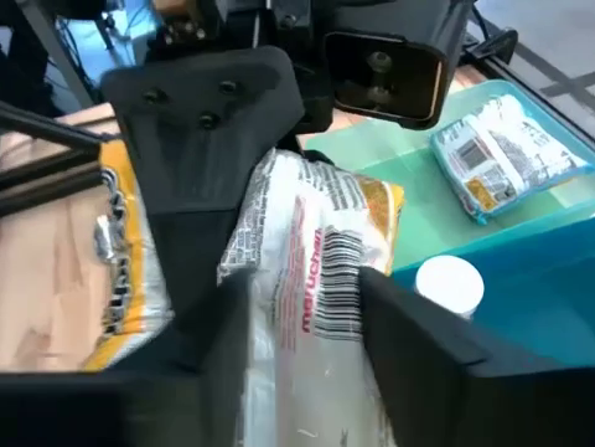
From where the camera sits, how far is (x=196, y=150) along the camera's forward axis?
0.400 ft

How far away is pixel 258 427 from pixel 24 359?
1.382 feet

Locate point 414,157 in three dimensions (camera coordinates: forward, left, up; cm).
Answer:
(51.4, -14.6, 8.3)

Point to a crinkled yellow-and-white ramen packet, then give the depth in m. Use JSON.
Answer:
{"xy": [306, 250], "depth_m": 0.107}

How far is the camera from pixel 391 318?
0.090m

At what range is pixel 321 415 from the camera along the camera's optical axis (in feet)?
0.312

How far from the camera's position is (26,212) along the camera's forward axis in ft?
1.719

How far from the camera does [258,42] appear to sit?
4.71 inches

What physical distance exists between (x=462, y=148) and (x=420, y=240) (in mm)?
114

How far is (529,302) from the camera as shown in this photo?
15.28 inches

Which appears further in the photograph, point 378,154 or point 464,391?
point 378,154

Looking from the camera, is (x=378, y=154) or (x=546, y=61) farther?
(x=546, y=61)

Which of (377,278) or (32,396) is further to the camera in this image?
(377,278)

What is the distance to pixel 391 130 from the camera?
544mm

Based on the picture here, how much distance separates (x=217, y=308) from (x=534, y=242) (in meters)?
0.370

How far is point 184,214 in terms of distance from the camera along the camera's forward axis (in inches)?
4.58

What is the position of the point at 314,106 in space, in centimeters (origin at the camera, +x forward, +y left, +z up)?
(16.8, -0.7, 4.8)

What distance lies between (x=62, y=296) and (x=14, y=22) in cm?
144.9
